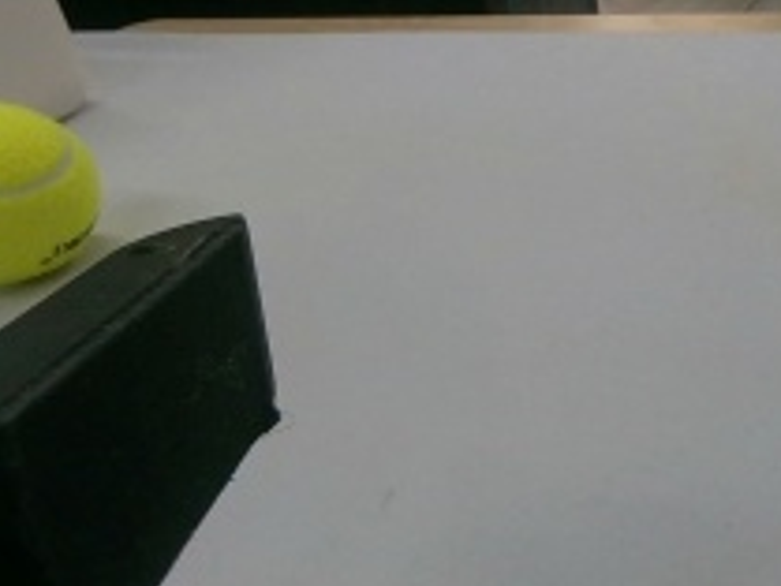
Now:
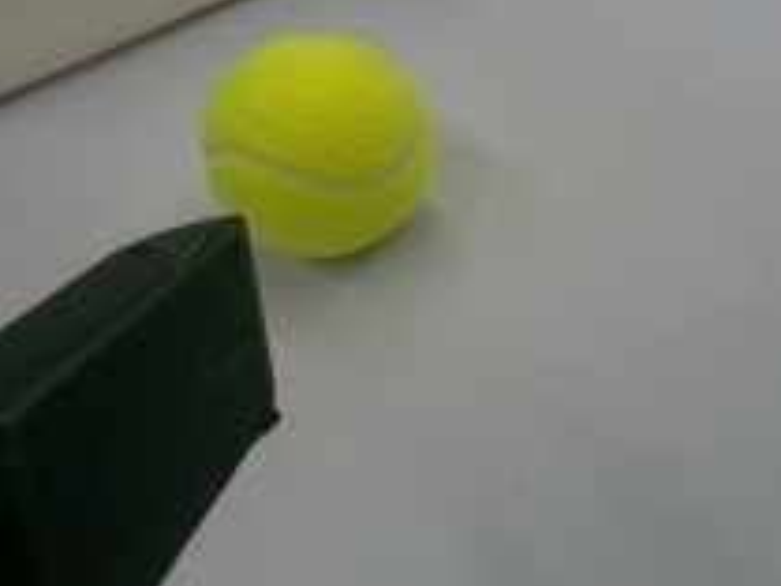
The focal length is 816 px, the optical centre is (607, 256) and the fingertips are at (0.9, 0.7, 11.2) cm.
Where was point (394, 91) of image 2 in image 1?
[42, 120]
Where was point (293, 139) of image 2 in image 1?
out of view
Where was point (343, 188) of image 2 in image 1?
[4, 194]
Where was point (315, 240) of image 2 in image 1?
out of view
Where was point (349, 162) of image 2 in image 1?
[6, 170]
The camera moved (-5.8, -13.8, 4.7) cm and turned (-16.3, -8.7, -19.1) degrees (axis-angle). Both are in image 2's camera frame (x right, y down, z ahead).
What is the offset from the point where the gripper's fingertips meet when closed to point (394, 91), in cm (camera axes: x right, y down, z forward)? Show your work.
Match in image 1: (42, 120)
Lens distortion: small
Corrected for the turn = (42, 120) rotated by (16.3, 8.7, 19.1) degrees = (267, -282)
Shift in y = -282 - 91 = -373 px
Pixels from centre = -282 - 256 = -538 px
Depth = (focal length * move down - pixels from centre * move ahead) / shift = (816 * (-13.8) - (-538) * 4.7) / (-373) = (-11260.8 - (-2528.6)) / (-373) = -8732.2 / (-373) = 23.4 cm
Right of the camera = (x - centre x) * depth / focal length = (394 - 607) * 23.4 / 816 = -6.1 cm
Down from the camera = (y - centre y) * depth / focal length = (91 - 256) * 23.4 / 816 = -4.7 cm
Offset = (right, down, depth) - fingertips = (-6.1, -4.7, 23.4) - (0.9, 0.7, 11.2) = (-7.0, -5.4, 12.2) cm
Between the fingers? no
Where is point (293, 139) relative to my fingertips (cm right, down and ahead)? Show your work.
Match in image 1: out of view, so can't triangulate
Depth: about 21.8 cm
Right of the camera = (x - centre x) * depth / focal length = (293 - 607) * 21.8 / 816 = -8.4 cm
Down from the camera = (y - centre y) * depth / focal length = (139 - 256) * 21.8 / 816 = -3.1 cm
Offset = (right, down, depth) - fingertips = (-8.4, -3.1, 21.8) - (0.9, 0.7, 11.2) = (-9.3, -3.8, 10.6) cm
Between the fingers? no
